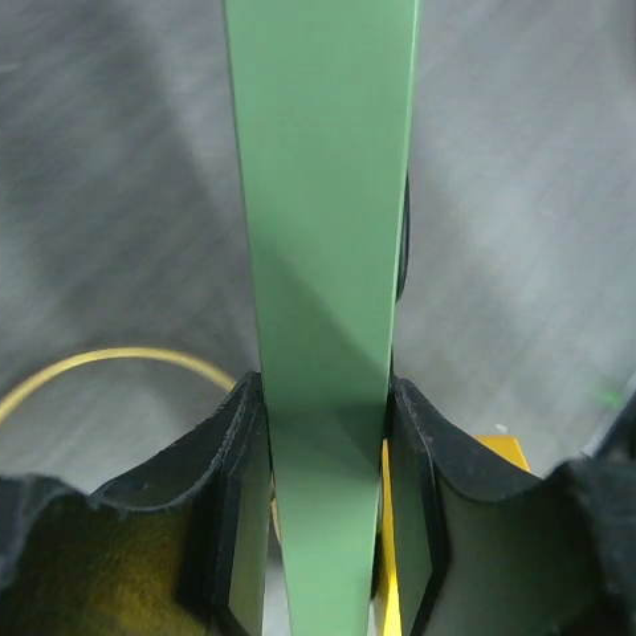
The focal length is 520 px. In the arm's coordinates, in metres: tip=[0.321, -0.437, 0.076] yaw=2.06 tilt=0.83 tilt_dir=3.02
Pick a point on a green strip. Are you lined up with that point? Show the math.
Green strip: at (321, 66)
Going straight down, the gripper lands at: (246, 337)
Offset right in the image ≈ -0.031 m (as if seen from straight overhead; perspective puts the point's pixel right of the landing spot)
Offset up in the image ≈ 0.071 m
Image right, in the arm's axes = (cos(yaw), sin(yaw)) = (cos(2.06), sin(2.06)) = (-0.470, 0.883)
Image up, in the arm's axes = (-sin(yaw), cos(yaw)) = (-0.883, -0.470)
Move = offset right * image right + offset up * image up = -0.031 * (-0.470, 0.883) + 0.071 * (-0.883, -0.470) = (-0.048, -0.061) m
Goal = tip + move = (0.321, -0.437) + (-0.048, -0.061) = (0.273, -0.498) m
Distance to move = sqrt((-0.048)^2 + (-0.061)^2) = 0.078 m
Lined up (within 0.02 m)? 0.078 >= 0.02, so no
